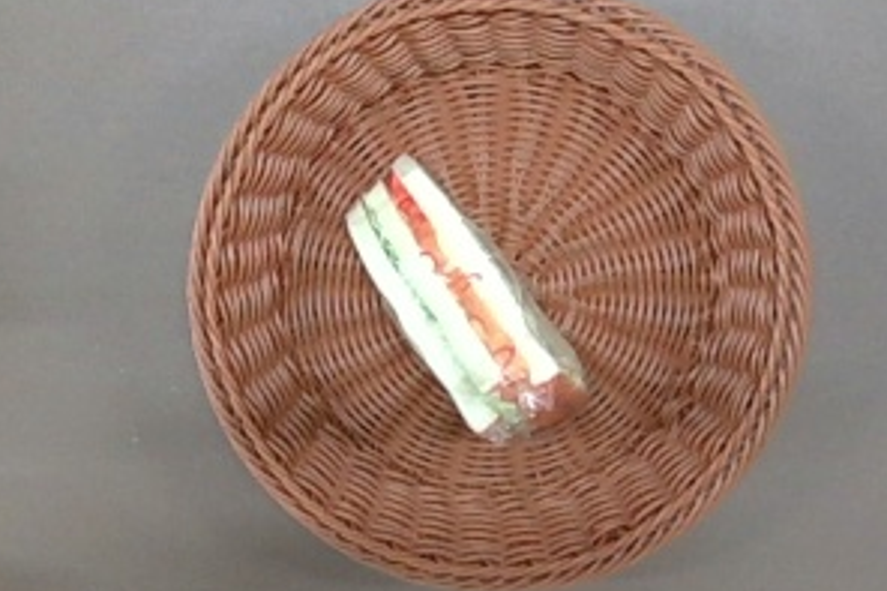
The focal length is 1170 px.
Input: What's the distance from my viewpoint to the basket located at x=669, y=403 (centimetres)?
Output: 59 cm
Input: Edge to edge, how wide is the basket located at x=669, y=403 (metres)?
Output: 0.29 m
